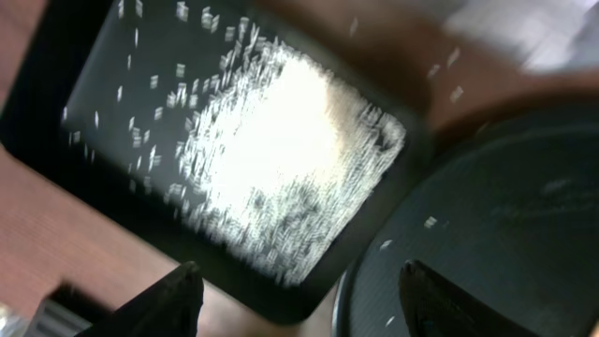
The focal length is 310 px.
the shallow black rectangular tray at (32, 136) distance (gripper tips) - 26.3 cm
